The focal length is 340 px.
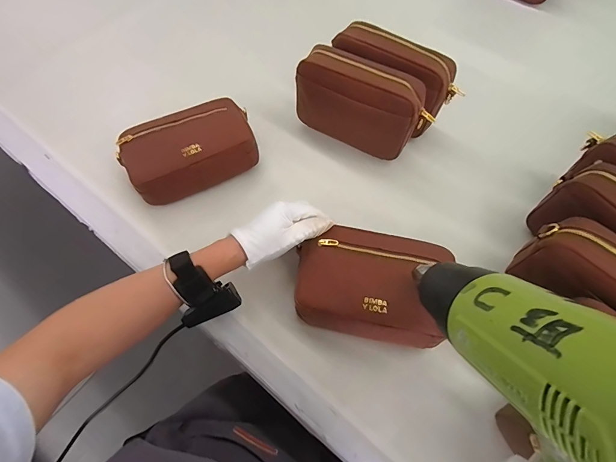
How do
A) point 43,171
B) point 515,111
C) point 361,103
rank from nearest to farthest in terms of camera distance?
point 361,103 < point 515,111 < point 43,171

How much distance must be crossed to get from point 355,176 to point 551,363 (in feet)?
1.394

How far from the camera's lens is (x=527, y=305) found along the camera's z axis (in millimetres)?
194

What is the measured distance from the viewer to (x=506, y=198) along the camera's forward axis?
0.510 meters

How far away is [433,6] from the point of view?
75.3 cm

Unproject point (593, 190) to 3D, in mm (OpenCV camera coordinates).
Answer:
(331, -47, 392)

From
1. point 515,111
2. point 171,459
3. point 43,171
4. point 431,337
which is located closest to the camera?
point 171,459

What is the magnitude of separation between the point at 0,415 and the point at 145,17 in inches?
31.09

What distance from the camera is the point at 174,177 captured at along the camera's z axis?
1.574 feet

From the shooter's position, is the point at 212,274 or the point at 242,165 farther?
the point at 242,165

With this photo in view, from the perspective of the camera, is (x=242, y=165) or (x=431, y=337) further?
(x=242, y=165)

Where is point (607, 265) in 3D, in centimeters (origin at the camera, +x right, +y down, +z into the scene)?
(29.9, 3.5, 33.8)

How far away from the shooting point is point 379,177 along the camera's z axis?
552mm

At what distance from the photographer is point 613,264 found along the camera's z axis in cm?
33.6

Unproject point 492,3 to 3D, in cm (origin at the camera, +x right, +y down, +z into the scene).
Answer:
(39.6, -48.8, 72.5)

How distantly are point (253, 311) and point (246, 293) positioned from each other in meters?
0.025

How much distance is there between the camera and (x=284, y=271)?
0.475m

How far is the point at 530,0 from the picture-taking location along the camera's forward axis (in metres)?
0.705

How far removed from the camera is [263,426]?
0.511 meters

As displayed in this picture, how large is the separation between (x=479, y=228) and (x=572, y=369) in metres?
0.372

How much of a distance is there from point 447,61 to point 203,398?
2.068 ft

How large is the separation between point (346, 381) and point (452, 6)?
2.628 ft

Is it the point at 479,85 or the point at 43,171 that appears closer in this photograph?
the point at 479,85
